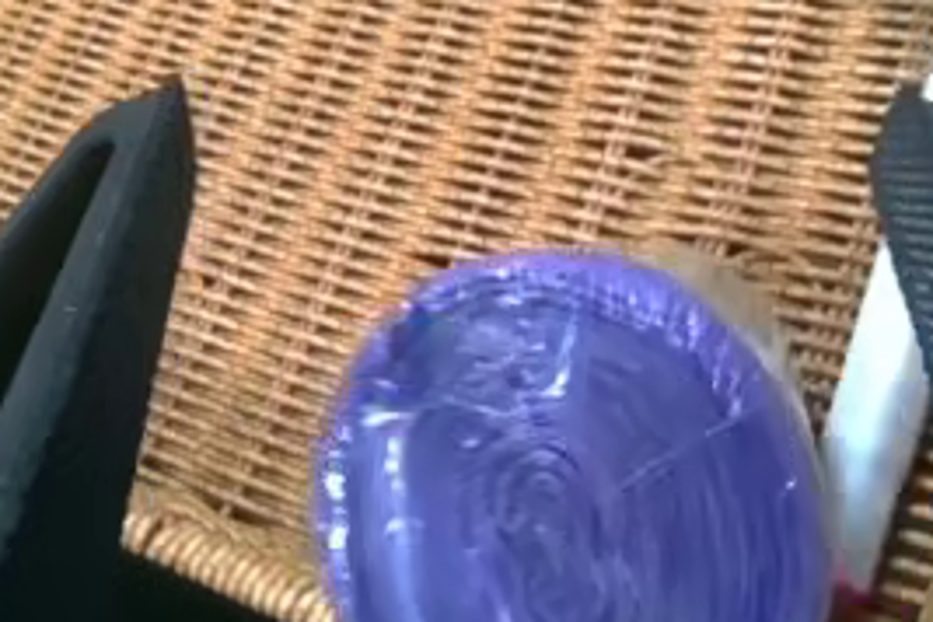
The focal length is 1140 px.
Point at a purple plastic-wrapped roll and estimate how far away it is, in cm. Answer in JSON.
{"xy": [567, 487], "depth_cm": 13.8}
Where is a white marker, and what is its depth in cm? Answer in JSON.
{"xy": [878, 417], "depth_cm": 21.9}
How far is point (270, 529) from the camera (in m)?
0.26
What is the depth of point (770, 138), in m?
0.26
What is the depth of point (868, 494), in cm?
21.5
